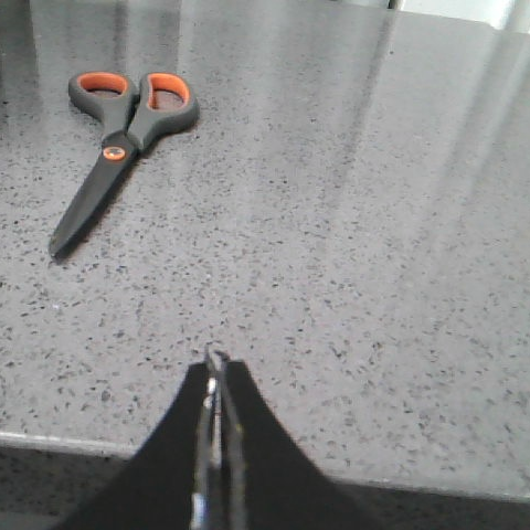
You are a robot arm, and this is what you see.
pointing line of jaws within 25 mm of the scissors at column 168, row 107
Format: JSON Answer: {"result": false}
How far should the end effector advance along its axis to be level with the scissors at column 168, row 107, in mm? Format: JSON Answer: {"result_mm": 204}
